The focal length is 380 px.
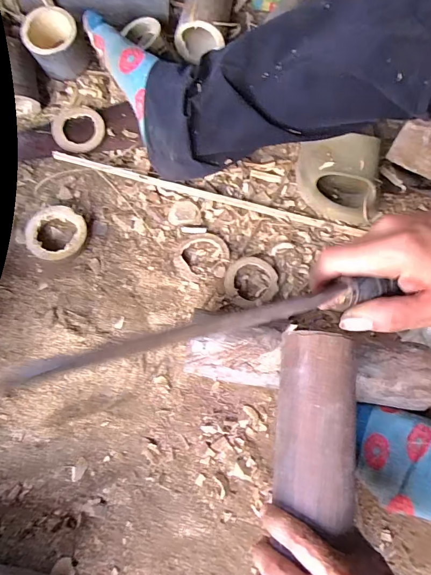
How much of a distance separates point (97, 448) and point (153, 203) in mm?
308

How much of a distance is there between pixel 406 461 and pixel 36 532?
1.267ft

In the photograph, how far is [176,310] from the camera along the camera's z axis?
465mm

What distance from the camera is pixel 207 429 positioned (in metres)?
0.420

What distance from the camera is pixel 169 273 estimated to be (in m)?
0.481

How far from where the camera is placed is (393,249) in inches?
9.03

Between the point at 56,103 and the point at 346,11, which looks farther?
the point at 56,103

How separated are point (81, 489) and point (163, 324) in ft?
0.635

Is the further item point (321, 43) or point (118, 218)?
point (118, 218)

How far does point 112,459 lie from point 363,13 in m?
0.544

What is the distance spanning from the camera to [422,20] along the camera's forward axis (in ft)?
1.206

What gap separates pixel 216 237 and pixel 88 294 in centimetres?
17.7

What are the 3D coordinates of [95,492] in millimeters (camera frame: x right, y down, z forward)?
(-125, 214, 394)

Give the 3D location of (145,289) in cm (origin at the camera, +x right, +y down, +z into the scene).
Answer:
(-8.8, 0.3, 47.8)

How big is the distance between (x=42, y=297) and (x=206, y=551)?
33.5cm

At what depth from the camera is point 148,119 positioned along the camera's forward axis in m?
0.480

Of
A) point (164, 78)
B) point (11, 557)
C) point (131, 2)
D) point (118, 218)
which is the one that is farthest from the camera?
point (131, 2)

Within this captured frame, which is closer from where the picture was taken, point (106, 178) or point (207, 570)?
point (207, 570)

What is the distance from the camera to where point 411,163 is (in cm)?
51.3

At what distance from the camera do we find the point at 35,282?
1.531 ft

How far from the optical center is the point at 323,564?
11.11 inches

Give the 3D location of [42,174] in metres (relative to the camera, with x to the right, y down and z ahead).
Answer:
(-0.237, -0.154, 0.515)

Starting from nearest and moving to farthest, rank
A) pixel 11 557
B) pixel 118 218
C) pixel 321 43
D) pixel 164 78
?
pixel 11 557, pixel 321 43, pixel 164 78, pixel 118 218
